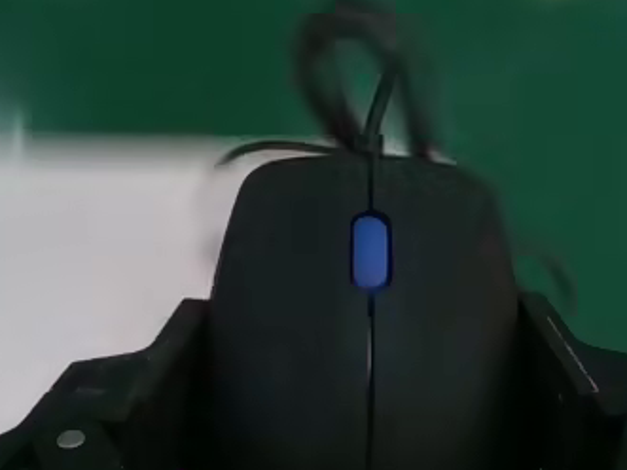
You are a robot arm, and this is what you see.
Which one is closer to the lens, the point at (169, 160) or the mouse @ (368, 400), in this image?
the mouse @ (368, 400)

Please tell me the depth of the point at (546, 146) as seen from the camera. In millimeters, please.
402 millimeters

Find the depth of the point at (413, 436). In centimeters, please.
12 centimeters

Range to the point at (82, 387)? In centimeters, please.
12 centimeters

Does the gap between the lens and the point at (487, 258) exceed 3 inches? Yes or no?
yes

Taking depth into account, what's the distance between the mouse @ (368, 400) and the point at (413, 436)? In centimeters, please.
1 centimeter

